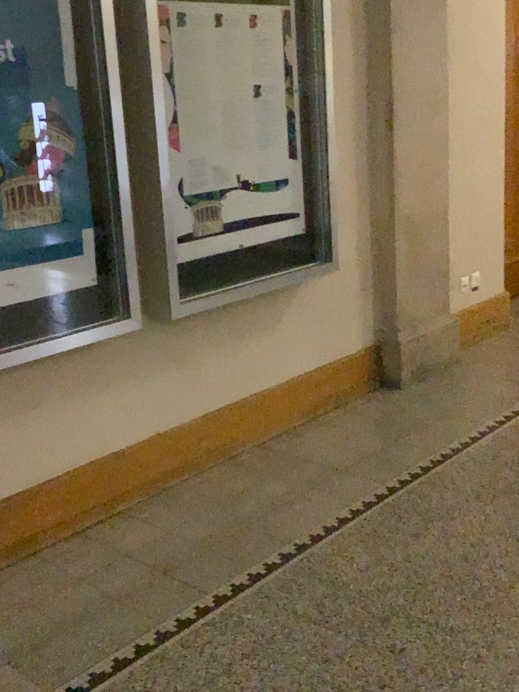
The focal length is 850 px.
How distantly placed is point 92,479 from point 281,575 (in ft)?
2.83

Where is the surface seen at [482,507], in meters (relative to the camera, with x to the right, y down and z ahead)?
(0.80, 0.58, 3.18)

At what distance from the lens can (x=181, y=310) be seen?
333 cm

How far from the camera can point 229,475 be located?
3609mm

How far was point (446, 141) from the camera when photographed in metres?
4.73

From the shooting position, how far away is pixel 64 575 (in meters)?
2.85

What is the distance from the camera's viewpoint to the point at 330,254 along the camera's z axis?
4077mm

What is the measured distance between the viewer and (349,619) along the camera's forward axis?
255cm

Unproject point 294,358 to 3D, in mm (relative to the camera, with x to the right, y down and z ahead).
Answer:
(163, 59, 4110)

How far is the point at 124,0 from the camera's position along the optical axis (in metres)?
2.95

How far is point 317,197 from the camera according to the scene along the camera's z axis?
3.95m

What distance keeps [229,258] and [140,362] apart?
0.58 meters

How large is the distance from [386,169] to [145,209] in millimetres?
1647

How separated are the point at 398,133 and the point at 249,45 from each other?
1.10 metres

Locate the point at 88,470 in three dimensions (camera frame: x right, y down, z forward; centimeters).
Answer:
(-65, 47, 324)

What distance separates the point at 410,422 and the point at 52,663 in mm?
2155

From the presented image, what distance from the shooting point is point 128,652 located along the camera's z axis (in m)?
2.44
